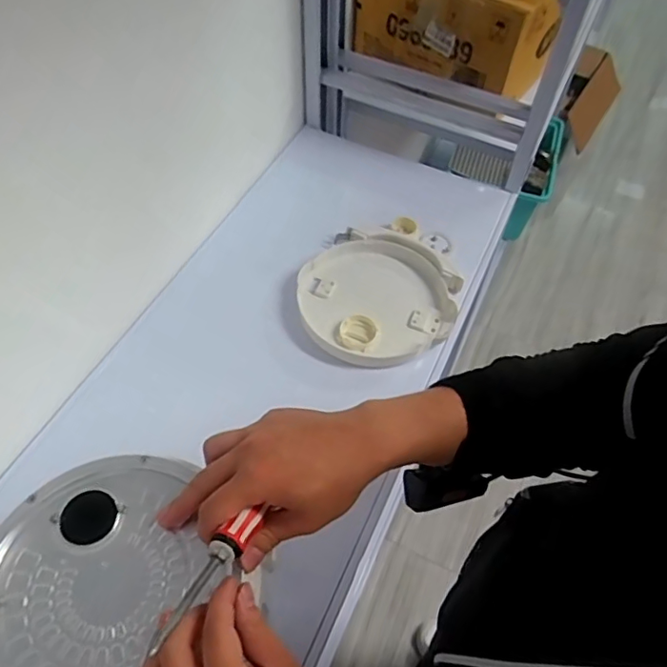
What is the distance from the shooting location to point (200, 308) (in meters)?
0.88

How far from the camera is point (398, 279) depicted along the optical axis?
2.715 ft

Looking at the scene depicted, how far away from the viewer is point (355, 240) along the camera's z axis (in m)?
0.84

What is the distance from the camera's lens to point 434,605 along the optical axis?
4.740 ft

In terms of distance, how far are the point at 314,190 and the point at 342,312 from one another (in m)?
0.28

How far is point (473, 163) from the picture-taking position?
3.445 ft

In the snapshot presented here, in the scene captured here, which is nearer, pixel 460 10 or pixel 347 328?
pixel 347 328

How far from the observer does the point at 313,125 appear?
106.6 centimetres

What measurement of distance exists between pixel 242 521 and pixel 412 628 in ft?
4.05

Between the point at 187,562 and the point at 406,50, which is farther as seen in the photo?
the point at 406,50

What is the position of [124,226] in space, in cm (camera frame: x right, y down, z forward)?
(-31.0, -15.9, 83.3)

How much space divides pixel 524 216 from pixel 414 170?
99.9cm

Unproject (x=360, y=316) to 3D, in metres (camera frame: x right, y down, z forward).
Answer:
(0.038, -0.023, 0.768)

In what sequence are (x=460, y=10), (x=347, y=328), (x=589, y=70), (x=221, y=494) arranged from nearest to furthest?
1. (x=221, y=494)
2. (x=347, y=328)
3. (x=460, y=10)
4. (x=589, y=70)

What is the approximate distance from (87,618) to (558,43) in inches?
45.36

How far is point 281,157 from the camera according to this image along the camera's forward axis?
0.92m

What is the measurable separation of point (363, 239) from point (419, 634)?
1.09m

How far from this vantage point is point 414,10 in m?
1.05

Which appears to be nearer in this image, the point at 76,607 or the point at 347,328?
the point at 76,607

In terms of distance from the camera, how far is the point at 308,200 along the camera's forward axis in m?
0.96

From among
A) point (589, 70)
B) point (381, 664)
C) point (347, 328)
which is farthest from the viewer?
point (589, 70)

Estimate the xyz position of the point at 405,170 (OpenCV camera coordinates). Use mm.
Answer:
(128, -290, 980)

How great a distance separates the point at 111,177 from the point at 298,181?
0.30 metres
